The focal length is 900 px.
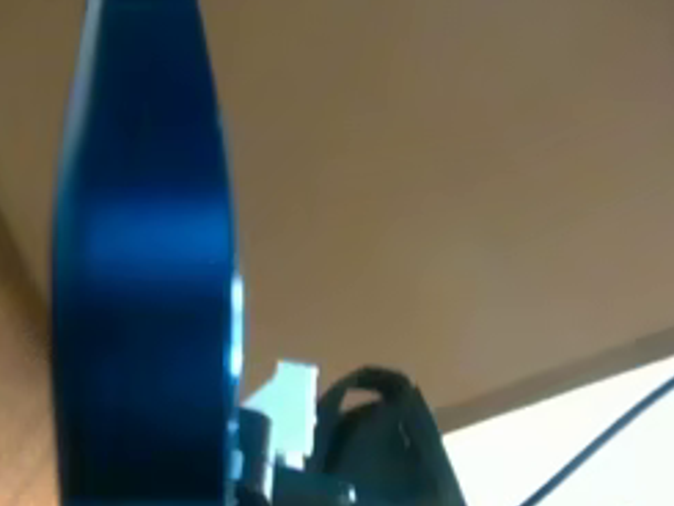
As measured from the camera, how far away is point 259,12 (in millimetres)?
933

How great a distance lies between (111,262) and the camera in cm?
5.4

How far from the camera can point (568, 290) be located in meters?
0.98

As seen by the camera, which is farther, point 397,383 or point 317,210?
point 317,210

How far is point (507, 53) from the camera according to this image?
36.89 inches

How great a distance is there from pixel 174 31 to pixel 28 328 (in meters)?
0.93

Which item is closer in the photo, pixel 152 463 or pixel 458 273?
pixel 152 463

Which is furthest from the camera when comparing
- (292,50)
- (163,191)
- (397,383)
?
(292,50)

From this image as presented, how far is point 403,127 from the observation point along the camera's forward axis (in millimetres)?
952

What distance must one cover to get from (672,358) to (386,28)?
17.54 inches

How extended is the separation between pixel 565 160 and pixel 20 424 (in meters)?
0.60

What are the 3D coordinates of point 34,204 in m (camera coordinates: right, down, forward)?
(-0.349, -0.056, 0.990)

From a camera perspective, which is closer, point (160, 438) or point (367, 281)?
point (160, 438)

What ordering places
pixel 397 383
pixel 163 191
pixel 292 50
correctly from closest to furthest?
1. pixel 163 191
2. pixel 397 383
3. pixel 292 50

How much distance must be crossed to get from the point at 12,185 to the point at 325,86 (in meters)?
0.38

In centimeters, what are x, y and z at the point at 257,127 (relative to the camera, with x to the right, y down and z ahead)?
(-8.8, -13.4, 95.6)

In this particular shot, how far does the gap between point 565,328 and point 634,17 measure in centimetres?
31.5

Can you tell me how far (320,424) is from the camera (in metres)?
0.31

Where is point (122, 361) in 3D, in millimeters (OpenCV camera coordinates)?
(-13, 7, 55)

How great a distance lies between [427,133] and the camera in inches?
37.52

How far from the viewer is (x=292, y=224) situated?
97.5cm

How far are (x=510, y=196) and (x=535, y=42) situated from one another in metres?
0.15

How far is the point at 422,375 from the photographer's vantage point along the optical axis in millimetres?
1001
